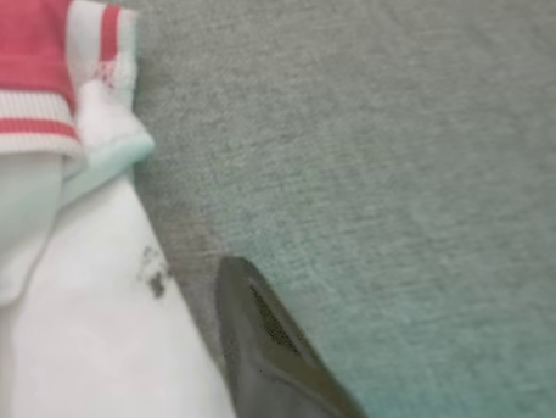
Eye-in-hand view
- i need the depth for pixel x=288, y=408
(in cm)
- 7.9 cm
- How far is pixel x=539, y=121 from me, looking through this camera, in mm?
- 129 mm
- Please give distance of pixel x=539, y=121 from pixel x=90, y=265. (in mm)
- 87 mm
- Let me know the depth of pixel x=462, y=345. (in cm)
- 9.8 cm
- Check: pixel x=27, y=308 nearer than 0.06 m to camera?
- no
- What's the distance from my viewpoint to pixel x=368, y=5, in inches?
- 5.8 in
